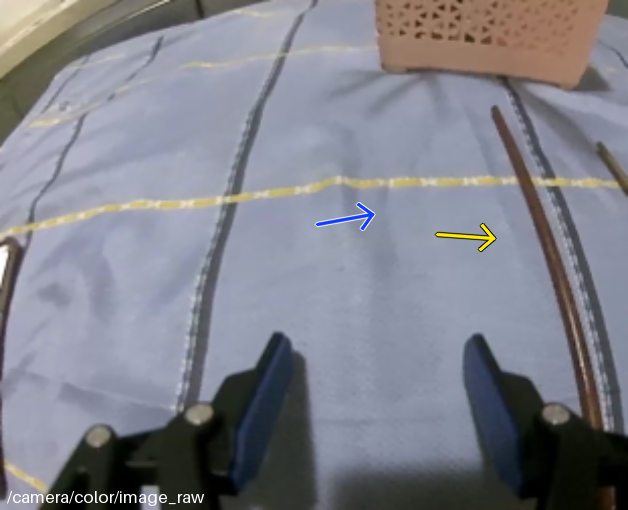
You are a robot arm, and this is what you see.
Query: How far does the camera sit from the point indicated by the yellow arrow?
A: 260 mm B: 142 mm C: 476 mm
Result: B
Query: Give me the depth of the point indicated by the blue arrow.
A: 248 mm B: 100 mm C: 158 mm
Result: C
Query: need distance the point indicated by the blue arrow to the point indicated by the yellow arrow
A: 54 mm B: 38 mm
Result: A
